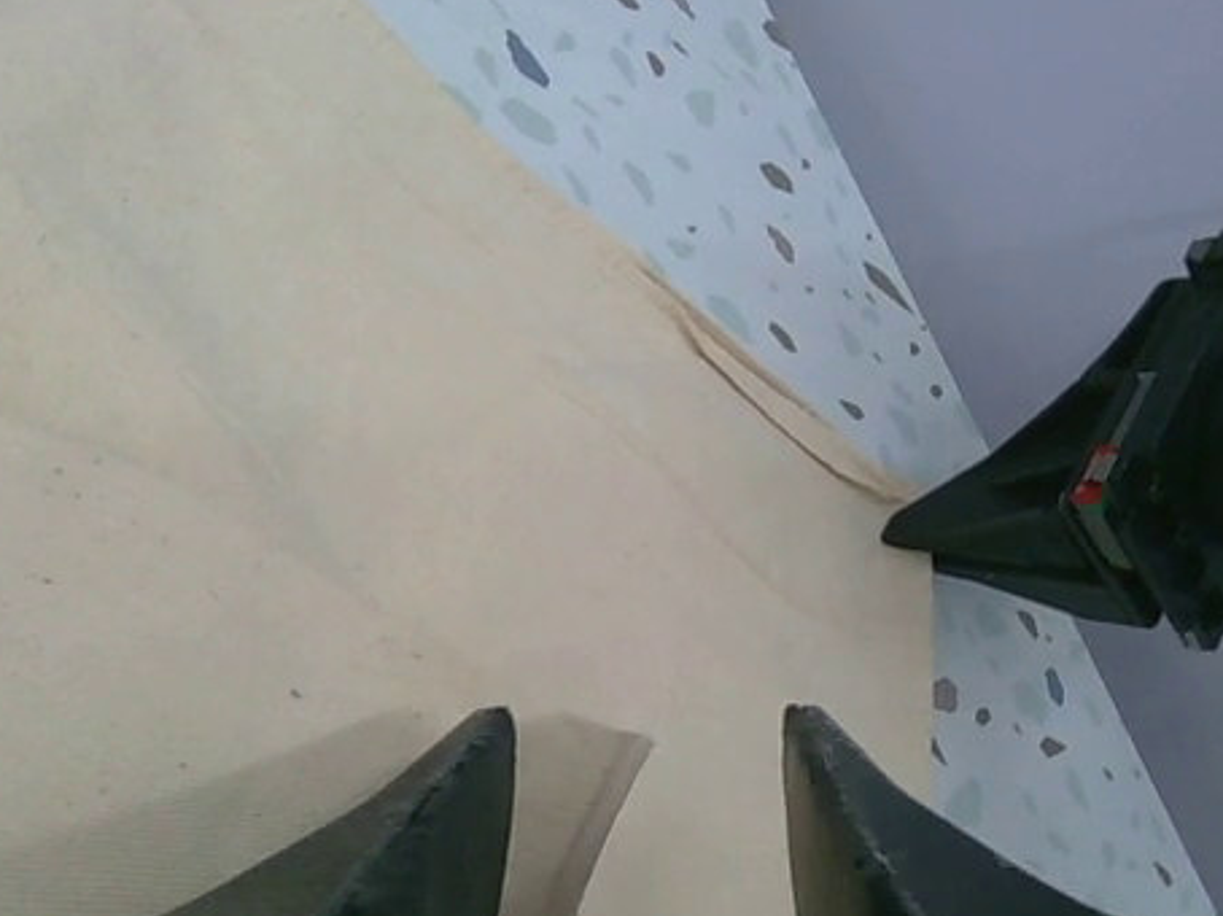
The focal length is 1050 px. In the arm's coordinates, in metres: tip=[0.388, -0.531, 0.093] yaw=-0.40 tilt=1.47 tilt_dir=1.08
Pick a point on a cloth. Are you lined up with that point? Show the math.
Cloth: at (270, 432)
Spot straight below the gripper: (395, 860)
Gap right in the picture: about -0.042 m
Gap up in the picture: about 0.080 m
Picture right, in the arm's axes = (cos(yaw), sin(yaw)) = (cos(-0.40), sin(-0.40)) = (0.921, -0.389)
Picture up, in the arm's axes = (-sin(yaw), cos(yaw)) = (0.389, 0.921)
Move = gap right * picture right + gap up * picture up = -0.042 * (0.921, -0.389) + 0.080 * (0.389, 0.921) = (-0.008, 0.090) m
New position = tip + move = (0.388, -0.531) + (-0.008, 0.090) = (0.380, -0.441) m
Distance to move = sqrt((-0.008)^2 + 0.090^2) = 0.090 m
Lined up (within 0.02 m)? 0.090 >= 0.02, so no
